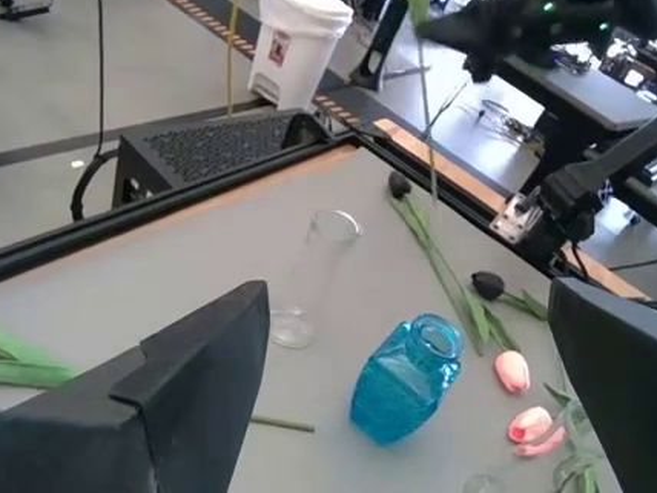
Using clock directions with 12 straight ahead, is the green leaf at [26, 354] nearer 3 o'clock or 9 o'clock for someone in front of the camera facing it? 3 o'clock.
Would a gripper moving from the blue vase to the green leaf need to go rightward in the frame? No.
